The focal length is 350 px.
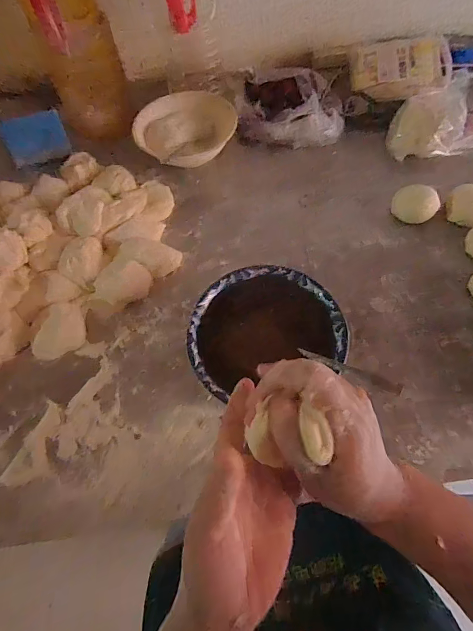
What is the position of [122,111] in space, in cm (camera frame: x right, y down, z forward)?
(-20.0, -35.9, 60.7)

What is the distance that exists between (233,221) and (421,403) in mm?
352

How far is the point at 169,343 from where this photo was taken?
447 millimetres

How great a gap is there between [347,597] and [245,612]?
345mm

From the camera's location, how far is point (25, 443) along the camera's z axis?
39.7 centimetres

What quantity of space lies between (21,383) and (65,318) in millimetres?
93

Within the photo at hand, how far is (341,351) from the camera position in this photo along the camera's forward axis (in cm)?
37.2

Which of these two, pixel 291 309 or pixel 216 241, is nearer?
pixel 291 309

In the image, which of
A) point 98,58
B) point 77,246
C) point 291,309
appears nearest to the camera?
point 291,309

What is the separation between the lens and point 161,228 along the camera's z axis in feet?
1.717

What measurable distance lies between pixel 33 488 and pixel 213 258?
346 millimetres

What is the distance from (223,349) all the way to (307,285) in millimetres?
126

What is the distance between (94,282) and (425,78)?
2.190 ft

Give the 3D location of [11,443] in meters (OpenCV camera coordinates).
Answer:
(-0.253, 0.143, 0.398)

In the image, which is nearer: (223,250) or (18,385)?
(18,385)

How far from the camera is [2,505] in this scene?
37.4 cm

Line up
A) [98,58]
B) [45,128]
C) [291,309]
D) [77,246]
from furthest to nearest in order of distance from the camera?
[45,128], [98,58], [77,246], [291,309]

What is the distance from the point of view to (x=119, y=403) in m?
0.412

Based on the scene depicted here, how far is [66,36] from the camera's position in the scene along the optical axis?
1.666 feet

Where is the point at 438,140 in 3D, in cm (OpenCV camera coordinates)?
(32.9, -28.6, 55.5)

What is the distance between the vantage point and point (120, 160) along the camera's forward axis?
2.084 feet

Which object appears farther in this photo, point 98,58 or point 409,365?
point 98,58

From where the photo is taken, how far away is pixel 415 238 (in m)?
0.502
